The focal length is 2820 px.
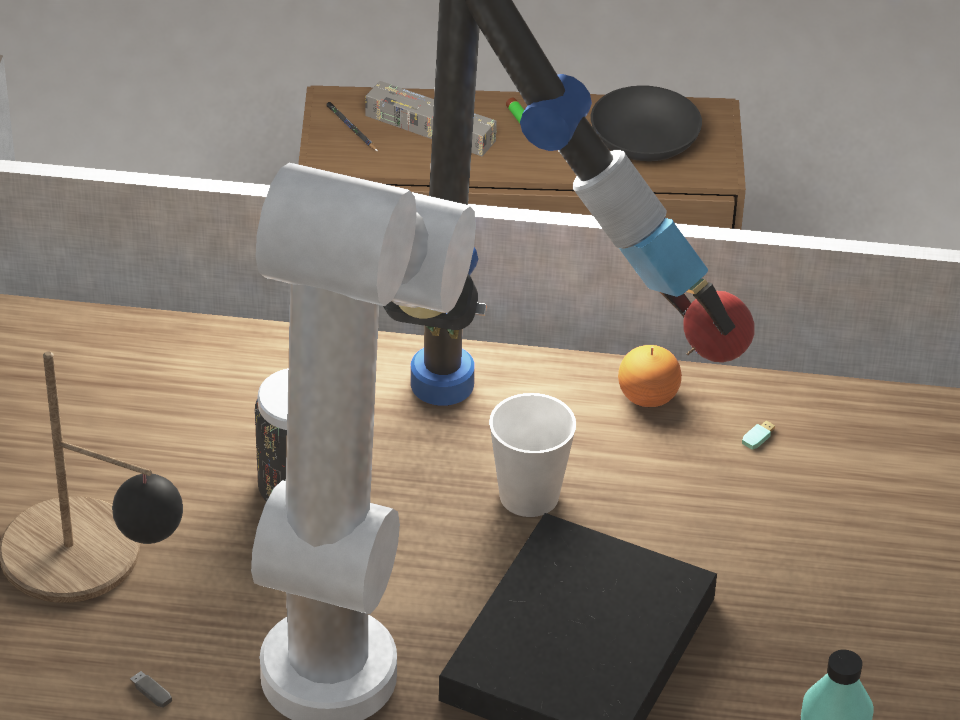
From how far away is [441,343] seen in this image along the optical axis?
2.96 metres

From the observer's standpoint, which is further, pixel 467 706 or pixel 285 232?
pixel 467 706

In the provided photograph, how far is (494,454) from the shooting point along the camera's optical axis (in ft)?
9.37

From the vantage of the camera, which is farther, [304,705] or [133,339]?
[133,339]

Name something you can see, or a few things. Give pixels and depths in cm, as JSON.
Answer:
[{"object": "ball", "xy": [147, 508], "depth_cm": 263.4}, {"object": "box", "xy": [578, 630], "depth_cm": 272.4}]

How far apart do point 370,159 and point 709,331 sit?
1.20 meters

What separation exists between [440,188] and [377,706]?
1.715 feet

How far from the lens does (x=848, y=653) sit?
249.9cm

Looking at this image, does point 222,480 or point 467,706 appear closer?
point 467,706

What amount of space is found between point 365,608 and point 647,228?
477 mm

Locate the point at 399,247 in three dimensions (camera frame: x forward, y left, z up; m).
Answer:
(2.392, 0.068, 0.095)

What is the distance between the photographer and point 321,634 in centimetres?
262.5

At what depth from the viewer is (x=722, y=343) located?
109.76 inches

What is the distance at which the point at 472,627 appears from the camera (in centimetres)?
272.4

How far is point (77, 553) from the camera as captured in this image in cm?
281.8

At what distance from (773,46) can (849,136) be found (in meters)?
0.27

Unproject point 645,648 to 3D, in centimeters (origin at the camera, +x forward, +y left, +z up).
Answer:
(270.9, -15.9, -27.7)

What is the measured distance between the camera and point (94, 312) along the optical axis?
310.6cm
